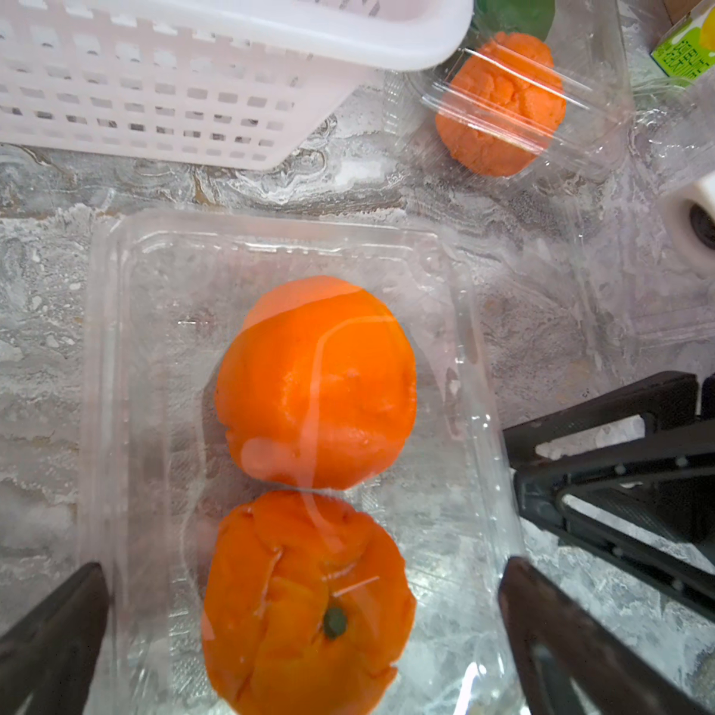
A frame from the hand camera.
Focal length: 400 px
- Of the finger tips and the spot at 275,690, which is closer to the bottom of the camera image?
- The spot at 275,690
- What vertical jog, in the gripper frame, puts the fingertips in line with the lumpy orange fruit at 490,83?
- Up by 4.4 inches
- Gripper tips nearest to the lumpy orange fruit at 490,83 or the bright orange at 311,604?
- The bright orange
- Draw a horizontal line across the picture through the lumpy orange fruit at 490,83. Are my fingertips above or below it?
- Below
